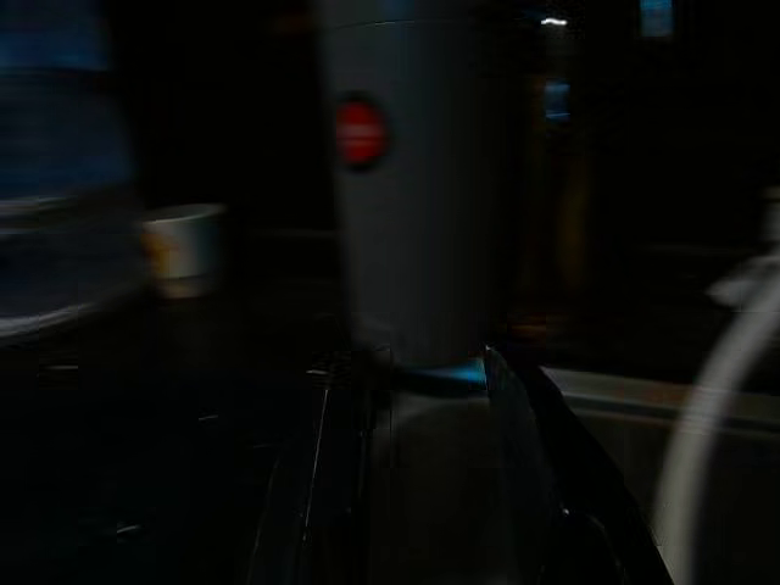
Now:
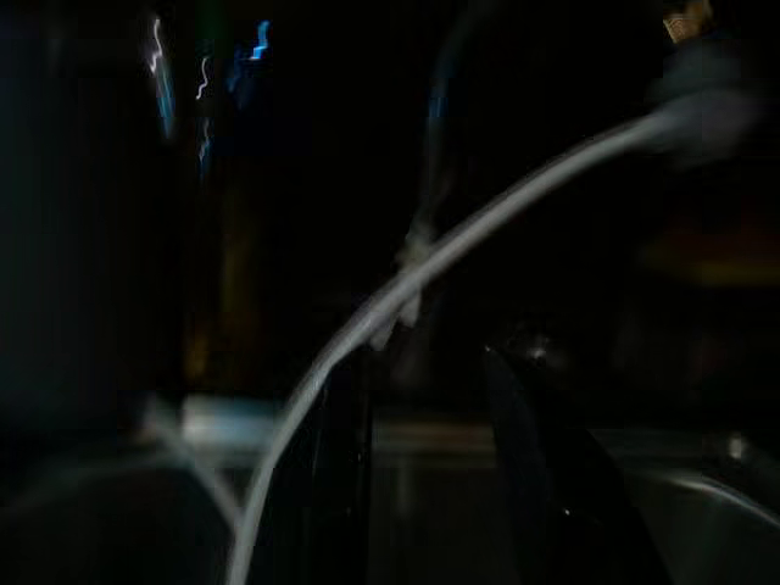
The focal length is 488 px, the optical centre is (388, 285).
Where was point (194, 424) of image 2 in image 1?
hidden
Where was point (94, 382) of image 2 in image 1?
[453, 335]
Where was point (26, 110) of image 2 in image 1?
[431, 68]
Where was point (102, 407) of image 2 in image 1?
[457, 360]
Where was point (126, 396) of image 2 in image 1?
[476, 351]
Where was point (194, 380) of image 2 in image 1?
[528, 340]
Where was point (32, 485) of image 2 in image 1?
[404, 425]
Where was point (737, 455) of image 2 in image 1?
out of view
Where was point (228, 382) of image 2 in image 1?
[563, 343]
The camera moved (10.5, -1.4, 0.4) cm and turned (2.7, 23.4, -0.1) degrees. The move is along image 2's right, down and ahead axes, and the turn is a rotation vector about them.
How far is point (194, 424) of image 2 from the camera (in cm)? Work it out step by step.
Match in image 1: hidden, so can't triangulate
Estimated depth ≈ 36.7 cm
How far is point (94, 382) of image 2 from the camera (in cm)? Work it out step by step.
Match in image 1: (453, 335)
Lens distortion: small
With the camera's turn undone = (453, 335) rotated by (-2.7, -23.4, 0.1) degrees = (249, 361)
Disparity in x = 249 - 94 = 155 px
Pixels from centre = 249 - 388 = -139 px
Depth = (focal length · move right - pixels from centre · move ahead) / disparity = (488 · 10.5 - (-139) · 0.4) / 155 = (5124 - (-55.6)) / 155 = 5179.6 / 155 = 33.4 cm
